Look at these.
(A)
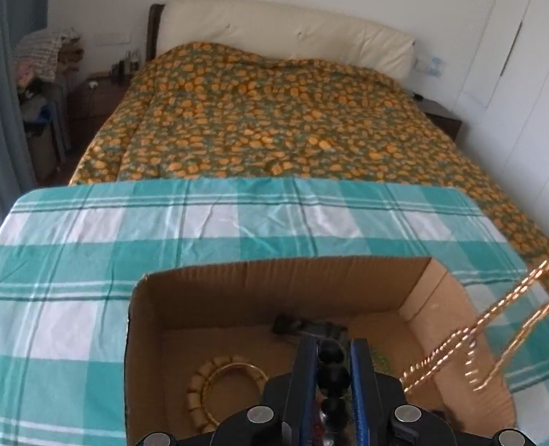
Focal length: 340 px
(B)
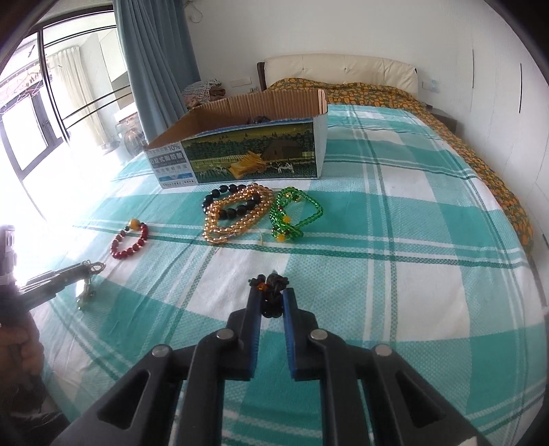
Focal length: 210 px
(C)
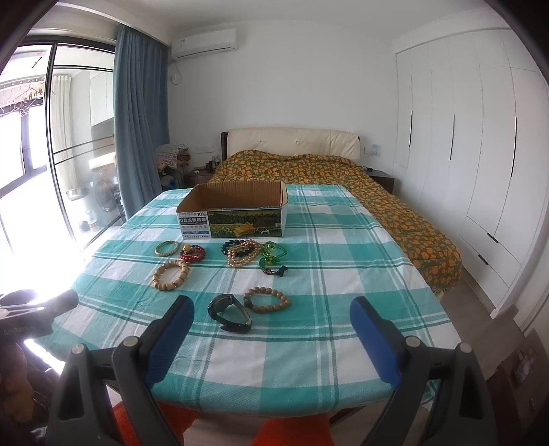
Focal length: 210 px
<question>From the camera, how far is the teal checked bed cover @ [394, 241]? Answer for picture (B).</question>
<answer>About 0.18 m.</answer>
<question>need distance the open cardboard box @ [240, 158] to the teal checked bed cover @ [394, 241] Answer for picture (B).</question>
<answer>About 0.21 m.</answer>
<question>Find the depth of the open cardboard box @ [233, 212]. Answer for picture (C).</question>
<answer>About 0.51 m.</answer>
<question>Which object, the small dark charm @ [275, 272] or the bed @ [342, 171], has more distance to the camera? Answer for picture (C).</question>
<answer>The bed.</answer>
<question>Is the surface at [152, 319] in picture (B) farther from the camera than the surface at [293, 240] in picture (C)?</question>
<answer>No.</answer>
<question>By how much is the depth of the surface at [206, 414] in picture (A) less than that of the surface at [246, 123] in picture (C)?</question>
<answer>2.13 m.</answer>
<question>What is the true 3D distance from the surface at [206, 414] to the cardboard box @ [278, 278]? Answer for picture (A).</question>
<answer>About 0.14 m.</answer>
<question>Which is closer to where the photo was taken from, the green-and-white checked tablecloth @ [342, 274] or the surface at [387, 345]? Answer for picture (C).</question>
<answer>The surface at [387, 345].</answer>
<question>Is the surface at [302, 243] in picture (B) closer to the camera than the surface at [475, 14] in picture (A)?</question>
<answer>Yes.</answer>
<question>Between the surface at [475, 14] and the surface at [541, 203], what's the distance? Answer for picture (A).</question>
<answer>About 1.57 m.</answer>
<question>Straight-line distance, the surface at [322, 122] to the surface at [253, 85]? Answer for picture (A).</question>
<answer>About 0.46 m.</answer>
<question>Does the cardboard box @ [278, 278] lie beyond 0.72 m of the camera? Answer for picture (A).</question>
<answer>No.</answer>
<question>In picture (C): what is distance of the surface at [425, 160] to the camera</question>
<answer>About 1.81 m.</answer>
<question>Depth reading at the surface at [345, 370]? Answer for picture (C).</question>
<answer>About 0.23 m.</answer>
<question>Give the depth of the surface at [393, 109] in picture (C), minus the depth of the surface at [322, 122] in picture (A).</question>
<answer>0.60 m.</answer>
